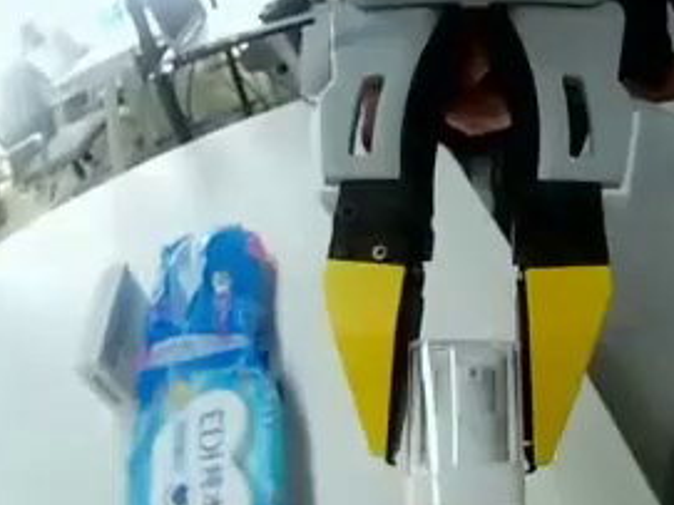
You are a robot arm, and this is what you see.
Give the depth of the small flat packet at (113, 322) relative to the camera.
41.2 cm
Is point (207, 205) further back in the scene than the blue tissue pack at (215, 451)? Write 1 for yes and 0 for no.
1
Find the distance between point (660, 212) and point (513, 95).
20.0 cm
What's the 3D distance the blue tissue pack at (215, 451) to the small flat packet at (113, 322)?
16.3 cm
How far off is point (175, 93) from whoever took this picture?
102.7 cm
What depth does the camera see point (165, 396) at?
35.5 cm
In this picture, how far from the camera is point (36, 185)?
243.8 cm
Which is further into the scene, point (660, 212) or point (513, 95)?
point (660, 212)
